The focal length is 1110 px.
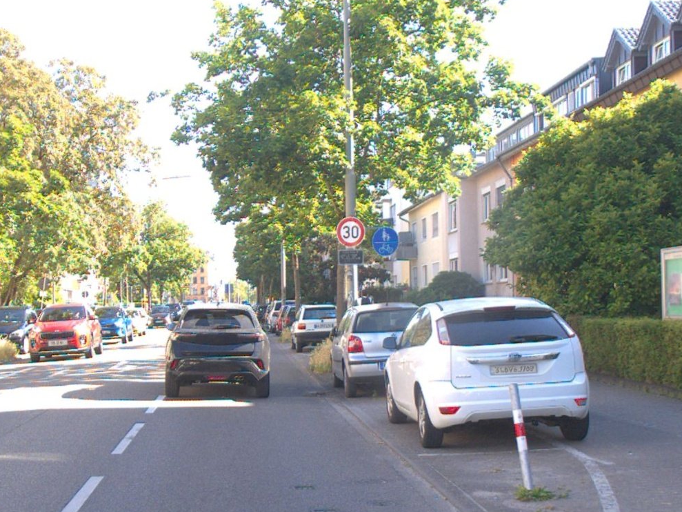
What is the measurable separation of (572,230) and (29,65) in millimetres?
41186

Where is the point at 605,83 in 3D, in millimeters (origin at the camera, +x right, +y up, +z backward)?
(10231, 6354, -44012)

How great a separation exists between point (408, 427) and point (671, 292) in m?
6.46

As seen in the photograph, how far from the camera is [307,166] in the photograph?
25314 mm

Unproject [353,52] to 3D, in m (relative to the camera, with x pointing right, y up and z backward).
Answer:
(0.25, 4.04, -23.39)

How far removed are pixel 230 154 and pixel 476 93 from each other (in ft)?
18.3

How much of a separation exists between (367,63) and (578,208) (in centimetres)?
577

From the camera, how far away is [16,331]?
125ft

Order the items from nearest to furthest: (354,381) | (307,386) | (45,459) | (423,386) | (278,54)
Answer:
1. (45,459)
2. (423,386)
3. (354,381)
4. (307,386)
5. (278,54)

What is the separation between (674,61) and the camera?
33.4 metres

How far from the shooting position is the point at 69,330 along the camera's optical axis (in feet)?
108

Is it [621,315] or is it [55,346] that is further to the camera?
[55,346]

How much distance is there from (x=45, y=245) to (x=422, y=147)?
26.8 meters

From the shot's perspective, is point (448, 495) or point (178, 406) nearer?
point (448, 495)

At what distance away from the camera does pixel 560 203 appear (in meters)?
20.6

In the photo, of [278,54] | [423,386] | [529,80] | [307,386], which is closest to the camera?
[423,386]

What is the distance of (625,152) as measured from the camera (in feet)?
67.6

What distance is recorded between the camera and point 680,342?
15783 mm

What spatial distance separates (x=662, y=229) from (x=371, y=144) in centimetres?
803

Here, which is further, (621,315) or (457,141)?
(457,141)

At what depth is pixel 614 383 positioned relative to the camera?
1784 cm

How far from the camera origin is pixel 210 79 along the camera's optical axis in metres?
27.0

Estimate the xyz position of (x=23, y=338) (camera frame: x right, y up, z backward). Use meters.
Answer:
(-11.01, -2.71, -38.14)
